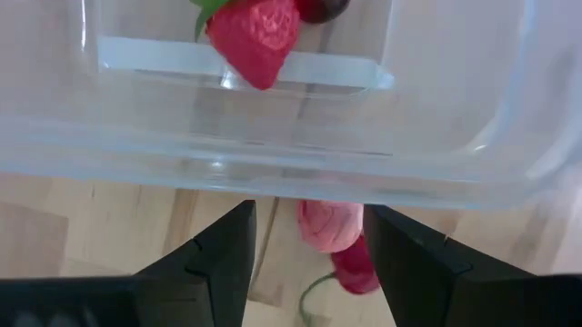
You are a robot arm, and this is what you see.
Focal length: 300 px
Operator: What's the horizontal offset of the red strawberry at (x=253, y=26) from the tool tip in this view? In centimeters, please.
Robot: It comes to 2.2 centimeters to the left.
